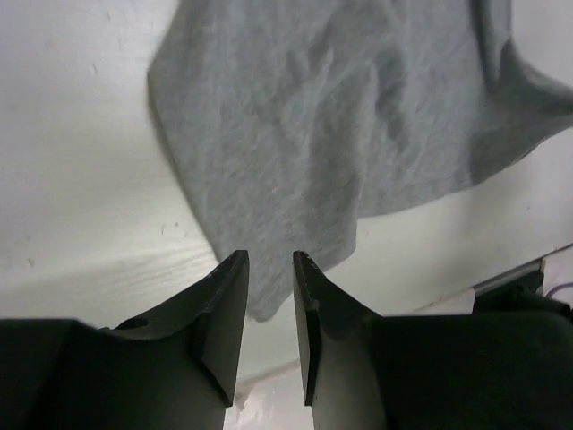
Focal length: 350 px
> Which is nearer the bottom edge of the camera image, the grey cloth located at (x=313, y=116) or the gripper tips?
The gripper tips.
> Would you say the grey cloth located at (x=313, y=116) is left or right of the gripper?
Right.
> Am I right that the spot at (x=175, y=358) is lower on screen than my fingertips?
Yes.
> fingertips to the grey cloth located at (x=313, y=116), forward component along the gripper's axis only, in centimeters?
12.8 cm.
